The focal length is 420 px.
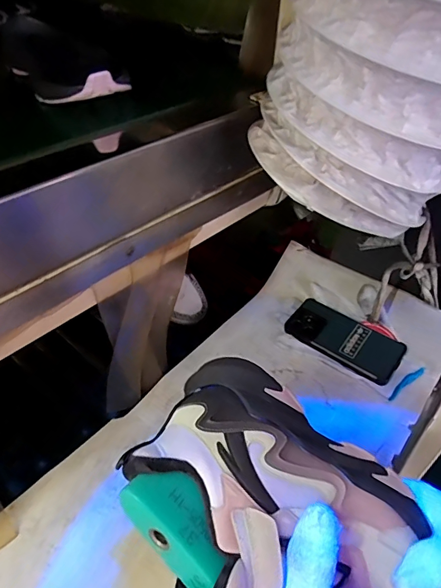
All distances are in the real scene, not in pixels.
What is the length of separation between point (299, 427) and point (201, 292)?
0.43 m

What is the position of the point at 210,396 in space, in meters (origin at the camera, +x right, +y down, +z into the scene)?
(-0.008, 0.080, 0.330)

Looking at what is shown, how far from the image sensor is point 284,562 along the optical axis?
0.28m

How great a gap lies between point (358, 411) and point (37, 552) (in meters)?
0.41

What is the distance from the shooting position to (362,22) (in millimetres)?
302

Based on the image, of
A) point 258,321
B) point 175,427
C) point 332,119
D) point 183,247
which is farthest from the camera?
point 258,321

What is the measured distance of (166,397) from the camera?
0.56 metres

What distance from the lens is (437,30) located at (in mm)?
284

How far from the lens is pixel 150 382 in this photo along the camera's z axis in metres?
0.56

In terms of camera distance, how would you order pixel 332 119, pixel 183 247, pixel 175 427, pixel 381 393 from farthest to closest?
pixel 381 393 > pixel 183 247 > pixel 332 119 > pixel 175 427

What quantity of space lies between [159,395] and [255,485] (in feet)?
0.94

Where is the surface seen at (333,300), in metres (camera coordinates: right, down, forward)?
(0.182, 0.010, 0.679)

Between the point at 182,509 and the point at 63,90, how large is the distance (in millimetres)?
379

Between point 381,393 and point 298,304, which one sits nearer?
point 381,393

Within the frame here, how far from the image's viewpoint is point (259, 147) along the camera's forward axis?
42.1 cm

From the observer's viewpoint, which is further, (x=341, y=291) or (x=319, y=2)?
(x=341, y=291)

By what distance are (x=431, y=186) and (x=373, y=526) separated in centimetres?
29.0

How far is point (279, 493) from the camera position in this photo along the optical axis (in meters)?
0.29

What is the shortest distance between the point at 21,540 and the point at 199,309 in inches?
15.87

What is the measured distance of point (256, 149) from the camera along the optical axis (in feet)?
1.38

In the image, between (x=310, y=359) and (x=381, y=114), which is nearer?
(x=381, y=114)

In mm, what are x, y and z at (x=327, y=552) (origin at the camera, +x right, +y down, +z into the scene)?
(68, 165, 268)

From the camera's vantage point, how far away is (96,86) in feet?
1.27
